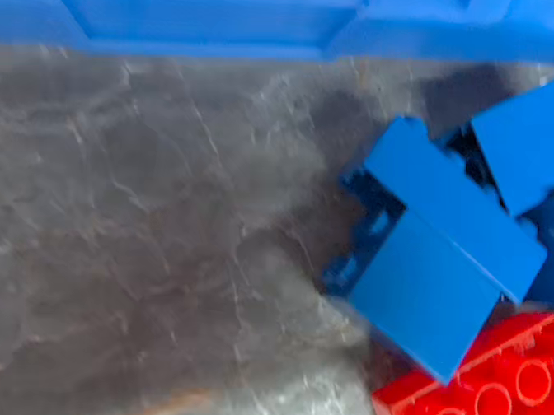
**Question:** Any idea how wide the blue lego seen at column 407, row 281 is?
A: 15 centimeters
B: 4 centimeters
C: 8 centimeters
D: 2 centimeters
**Answer:** B

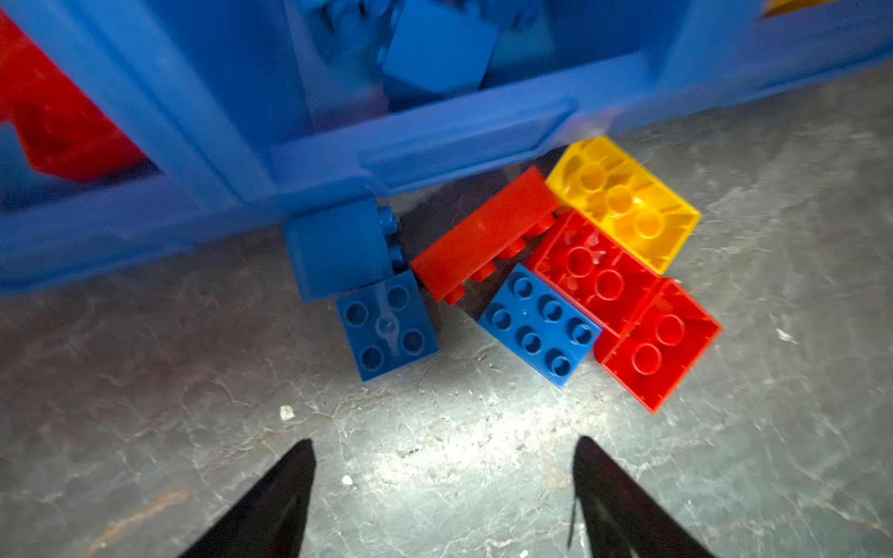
**Question:** Any idea how wide the small blue brick seen at column 535, row 322 is?
A: 2 centimeters
B: 3 centimeters
**Answer:** B

